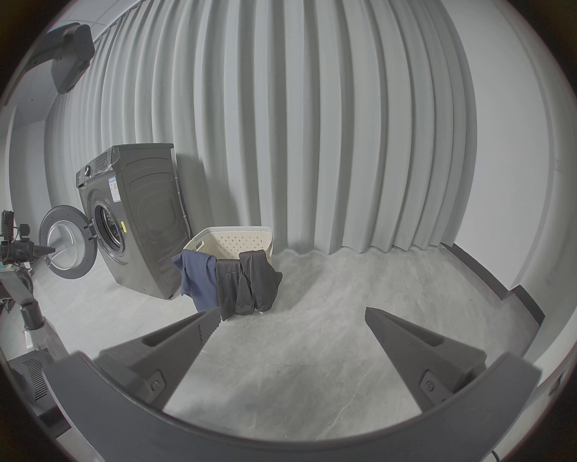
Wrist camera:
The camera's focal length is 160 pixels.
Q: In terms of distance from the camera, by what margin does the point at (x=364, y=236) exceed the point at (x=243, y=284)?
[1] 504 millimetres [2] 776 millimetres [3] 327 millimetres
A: [1] 504 millimetres
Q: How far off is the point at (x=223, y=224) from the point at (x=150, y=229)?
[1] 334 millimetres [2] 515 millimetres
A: [2] 515 millimetres
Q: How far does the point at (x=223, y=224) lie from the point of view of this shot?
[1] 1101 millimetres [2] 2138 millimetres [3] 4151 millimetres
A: [1] 1101 millimetres
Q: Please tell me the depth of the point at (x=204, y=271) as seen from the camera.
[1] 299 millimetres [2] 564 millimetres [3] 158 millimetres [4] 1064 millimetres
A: [2] 564 millimetres
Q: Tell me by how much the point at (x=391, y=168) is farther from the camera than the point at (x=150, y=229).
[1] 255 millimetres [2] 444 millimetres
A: [1] 255 millimetres
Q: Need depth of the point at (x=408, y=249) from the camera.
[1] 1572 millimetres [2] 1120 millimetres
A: [2] 1120 millimetres
